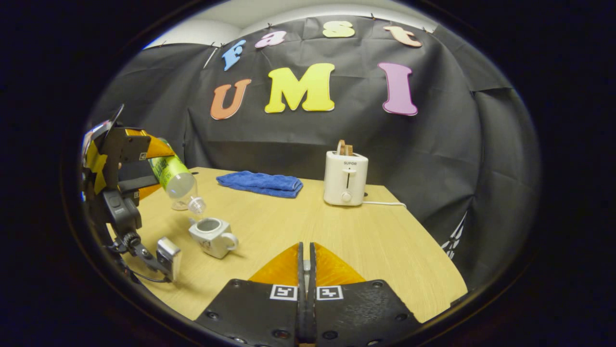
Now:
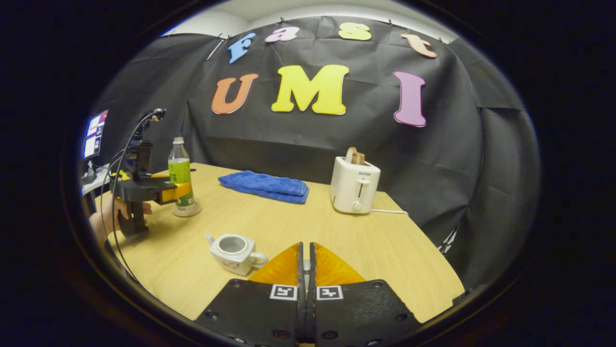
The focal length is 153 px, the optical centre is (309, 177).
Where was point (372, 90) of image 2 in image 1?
[359, 84]
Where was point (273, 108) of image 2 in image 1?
[266, 109]
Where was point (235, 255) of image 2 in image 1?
[207, 233]
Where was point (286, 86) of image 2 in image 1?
[277, 88]
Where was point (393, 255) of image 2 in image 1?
[382, 247]
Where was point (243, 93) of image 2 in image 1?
[239, 98]
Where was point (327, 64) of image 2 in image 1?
[314, 64]
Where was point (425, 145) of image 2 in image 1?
[420, 134]
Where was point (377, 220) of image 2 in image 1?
[370, 212]
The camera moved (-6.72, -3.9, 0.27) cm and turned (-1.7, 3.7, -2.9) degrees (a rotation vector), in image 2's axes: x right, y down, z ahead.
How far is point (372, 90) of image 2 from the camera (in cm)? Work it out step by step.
Same point in image 1: (359, 84)
Lens distortion: too large to triangulate
Depth by eye ≈ 52.2 cm
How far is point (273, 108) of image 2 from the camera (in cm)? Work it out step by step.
Same point in image 1: (266, 109)
Lens distortion: too large to triangulate
Depth by eye ≈ 66.3 cm
